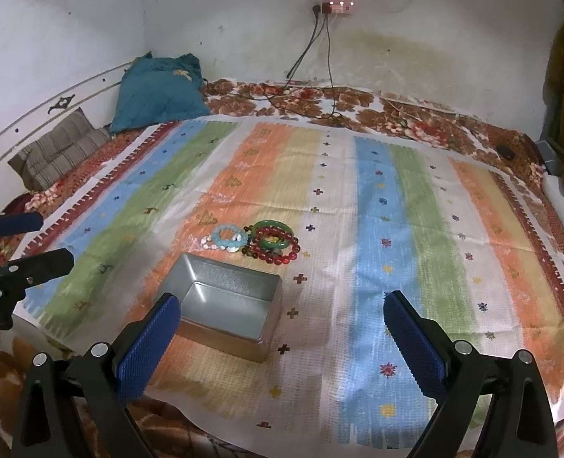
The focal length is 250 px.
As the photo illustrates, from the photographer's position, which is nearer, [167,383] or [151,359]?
[151,359]

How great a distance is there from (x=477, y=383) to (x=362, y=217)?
44.6 cm

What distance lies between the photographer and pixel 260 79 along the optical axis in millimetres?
1032

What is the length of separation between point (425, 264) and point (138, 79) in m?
1.198

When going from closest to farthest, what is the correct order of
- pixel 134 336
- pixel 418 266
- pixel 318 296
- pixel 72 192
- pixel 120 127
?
pixel 134 336
pixel 318 296
pixel 418 266
pixel 72 192
pixel 120 127

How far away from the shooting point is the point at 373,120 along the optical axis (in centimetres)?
83.6

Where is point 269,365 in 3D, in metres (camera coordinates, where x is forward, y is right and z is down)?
(0.274, -0.016, 0.164)

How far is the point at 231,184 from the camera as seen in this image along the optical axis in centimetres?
54.8

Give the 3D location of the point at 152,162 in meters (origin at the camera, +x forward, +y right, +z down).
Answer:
(0.628, -0.362, -0.184)

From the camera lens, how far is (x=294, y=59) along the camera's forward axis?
93.5cm

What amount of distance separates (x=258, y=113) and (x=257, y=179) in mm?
433

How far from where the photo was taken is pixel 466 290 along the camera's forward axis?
13.68 inches

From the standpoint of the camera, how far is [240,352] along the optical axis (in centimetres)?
27.0

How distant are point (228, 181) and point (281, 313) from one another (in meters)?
0.337

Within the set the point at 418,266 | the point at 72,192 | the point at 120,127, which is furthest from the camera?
the point at 120,127

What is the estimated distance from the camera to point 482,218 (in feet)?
1.602

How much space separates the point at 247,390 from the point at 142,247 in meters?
0.302

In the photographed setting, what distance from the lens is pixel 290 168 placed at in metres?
0.595

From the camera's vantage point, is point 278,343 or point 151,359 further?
point 278,343

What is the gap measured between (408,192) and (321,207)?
22.6 centimetres

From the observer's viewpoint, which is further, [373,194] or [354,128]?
[354,128]

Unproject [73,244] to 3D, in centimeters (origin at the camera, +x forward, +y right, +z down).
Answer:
(39.3, -43.1, 3.4)

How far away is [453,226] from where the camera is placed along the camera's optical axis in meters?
0.463
